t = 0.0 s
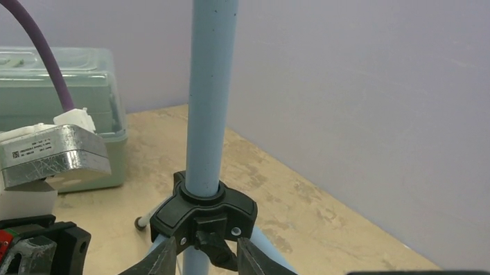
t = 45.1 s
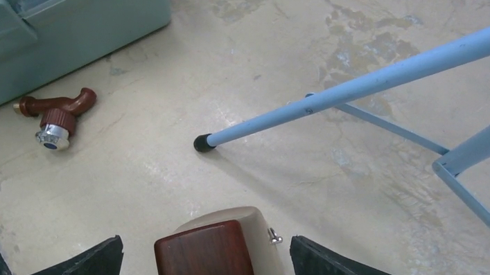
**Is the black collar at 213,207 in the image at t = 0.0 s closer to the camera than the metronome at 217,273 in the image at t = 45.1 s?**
Nope.

